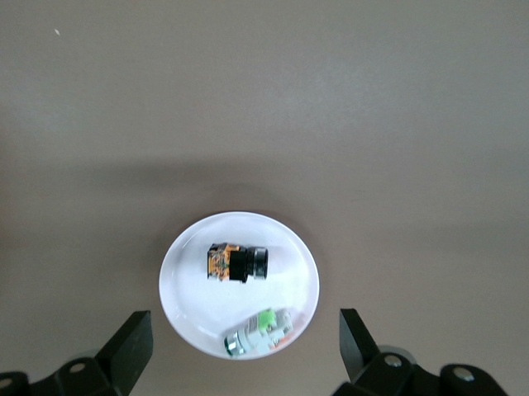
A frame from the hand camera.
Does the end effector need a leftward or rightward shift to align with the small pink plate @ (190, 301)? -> Left.
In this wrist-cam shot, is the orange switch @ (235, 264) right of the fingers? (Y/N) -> N
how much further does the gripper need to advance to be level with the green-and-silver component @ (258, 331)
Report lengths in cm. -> About 19.0 cm, forward only.
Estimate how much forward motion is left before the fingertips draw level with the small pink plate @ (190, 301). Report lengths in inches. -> 8.3 in or so.
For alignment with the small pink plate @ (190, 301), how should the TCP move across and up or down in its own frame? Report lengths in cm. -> Go 7.8 cm left and 8.8 cm down.
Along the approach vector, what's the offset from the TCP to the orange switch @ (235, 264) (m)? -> 0.181 m ahead.
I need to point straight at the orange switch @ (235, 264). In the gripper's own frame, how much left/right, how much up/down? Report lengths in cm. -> Move the gripper 2.0 cm left and 3.2 cm down.
